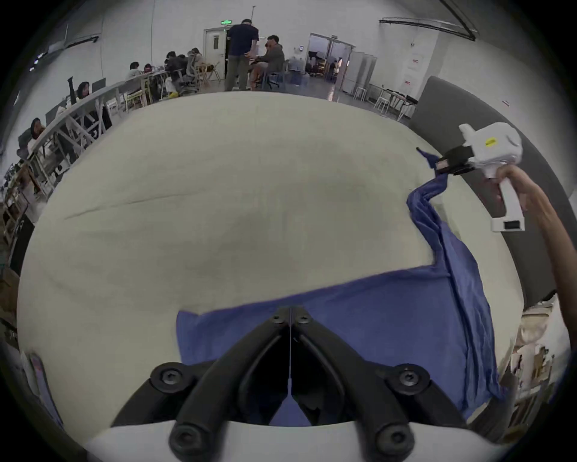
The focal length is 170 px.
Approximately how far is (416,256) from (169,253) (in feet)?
1.242

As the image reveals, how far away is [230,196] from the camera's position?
25.6 cm

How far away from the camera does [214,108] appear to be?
52.1 centimetres

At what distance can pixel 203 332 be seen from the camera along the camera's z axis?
14.2cm

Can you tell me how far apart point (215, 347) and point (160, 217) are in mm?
200

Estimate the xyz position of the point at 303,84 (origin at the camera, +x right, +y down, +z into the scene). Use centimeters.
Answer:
(47.8, -473.3, 417.0)

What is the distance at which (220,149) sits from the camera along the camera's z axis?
334 mm

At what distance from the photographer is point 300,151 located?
36.6 centimetres

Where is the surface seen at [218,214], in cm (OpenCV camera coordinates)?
(-10.0, -2.5, 23.2)

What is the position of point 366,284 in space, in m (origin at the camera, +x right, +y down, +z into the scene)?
(0.099, 0.068, 0.198)

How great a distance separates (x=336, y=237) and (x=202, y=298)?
19.1 centimetres

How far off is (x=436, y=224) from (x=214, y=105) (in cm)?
86.6

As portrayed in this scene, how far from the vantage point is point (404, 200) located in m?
0.327

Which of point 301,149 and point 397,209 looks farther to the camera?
point 301,149

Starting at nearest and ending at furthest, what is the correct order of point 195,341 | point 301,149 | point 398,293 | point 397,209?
point 195,341 → point 398,293 → point 397,209 → point 301,149

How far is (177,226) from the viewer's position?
8.26 inches

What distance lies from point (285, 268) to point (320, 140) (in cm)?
38.0

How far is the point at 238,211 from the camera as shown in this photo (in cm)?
24.0

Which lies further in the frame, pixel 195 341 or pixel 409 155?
pixel 409 155

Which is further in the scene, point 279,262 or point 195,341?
point 279,262

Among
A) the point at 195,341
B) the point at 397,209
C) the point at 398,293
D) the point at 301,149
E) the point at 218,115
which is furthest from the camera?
the point at 218,115

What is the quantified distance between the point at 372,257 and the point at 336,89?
7274mm

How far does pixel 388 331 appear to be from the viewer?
163 mm
